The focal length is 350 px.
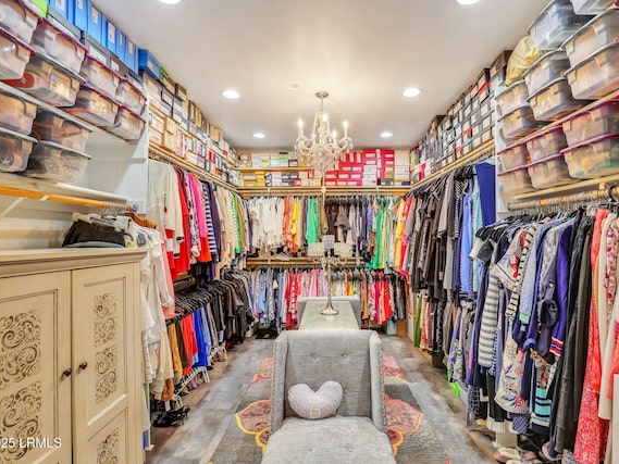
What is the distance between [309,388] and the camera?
1.84m

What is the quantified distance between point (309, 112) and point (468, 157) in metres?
1.80

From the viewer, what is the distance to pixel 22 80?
1.51 m

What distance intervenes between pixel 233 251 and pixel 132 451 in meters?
2.50

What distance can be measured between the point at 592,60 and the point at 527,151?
2.31 ft

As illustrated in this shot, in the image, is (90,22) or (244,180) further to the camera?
(244,180)

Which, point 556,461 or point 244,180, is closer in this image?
point 556,461

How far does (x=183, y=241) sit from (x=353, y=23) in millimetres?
1979

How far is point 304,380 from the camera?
186cm

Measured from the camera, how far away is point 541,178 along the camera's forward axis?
1.99 metres

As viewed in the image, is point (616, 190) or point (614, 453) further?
point (616, 190)

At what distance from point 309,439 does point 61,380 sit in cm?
101

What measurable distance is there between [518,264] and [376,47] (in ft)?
5.91

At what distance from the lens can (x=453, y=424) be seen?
8.62 feet

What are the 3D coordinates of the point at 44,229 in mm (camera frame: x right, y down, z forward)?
(-1425, -12, 1965)

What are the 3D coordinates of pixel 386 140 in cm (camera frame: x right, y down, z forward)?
(111, -131, 504)

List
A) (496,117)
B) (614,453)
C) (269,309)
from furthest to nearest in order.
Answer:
(269,309) > (496,117) > (614,453)

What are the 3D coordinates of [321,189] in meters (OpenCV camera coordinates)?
(0.18, -0.63, 5.25)

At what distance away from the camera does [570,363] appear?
137 cm

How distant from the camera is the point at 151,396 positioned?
2699 millimetres

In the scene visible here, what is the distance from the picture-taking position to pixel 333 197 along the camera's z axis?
5.00 m

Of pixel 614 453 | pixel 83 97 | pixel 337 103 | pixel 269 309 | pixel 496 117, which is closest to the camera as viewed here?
pixel 614 453

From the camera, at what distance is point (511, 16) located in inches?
86.4
